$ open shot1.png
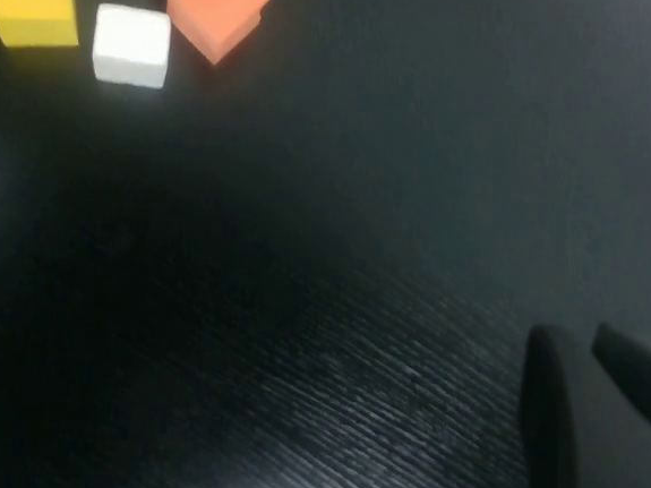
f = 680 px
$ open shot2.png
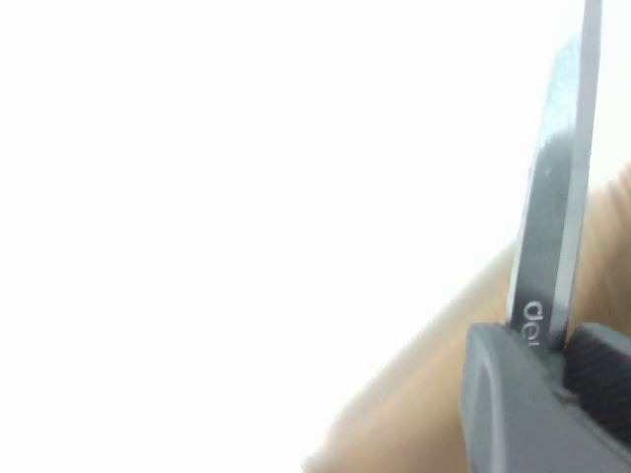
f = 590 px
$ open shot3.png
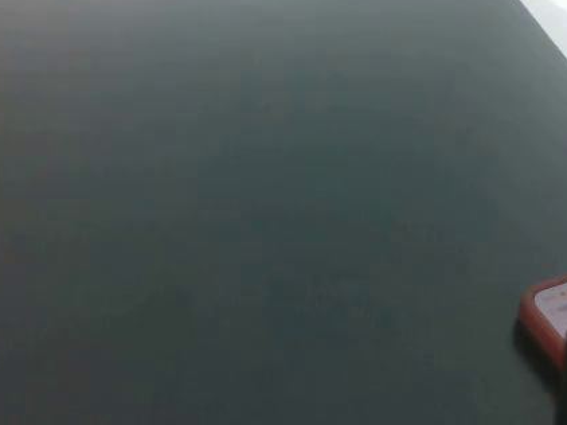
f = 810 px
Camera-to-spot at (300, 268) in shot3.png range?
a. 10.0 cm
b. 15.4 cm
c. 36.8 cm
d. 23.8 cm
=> c
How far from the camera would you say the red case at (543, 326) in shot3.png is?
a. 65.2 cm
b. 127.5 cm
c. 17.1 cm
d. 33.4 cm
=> d
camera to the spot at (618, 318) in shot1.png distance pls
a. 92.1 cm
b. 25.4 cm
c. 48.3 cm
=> c
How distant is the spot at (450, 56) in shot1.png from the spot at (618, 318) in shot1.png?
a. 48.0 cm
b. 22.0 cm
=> b
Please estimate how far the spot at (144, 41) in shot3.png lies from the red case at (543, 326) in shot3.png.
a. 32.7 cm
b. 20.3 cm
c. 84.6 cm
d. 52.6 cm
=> a
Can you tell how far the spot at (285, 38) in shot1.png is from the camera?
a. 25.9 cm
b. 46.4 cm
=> b
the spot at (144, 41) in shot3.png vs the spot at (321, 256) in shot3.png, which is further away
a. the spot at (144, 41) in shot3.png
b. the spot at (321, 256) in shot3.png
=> a
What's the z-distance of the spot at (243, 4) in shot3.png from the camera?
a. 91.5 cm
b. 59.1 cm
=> b
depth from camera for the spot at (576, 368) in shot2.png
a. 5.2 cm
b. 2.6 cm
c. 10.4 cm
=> c
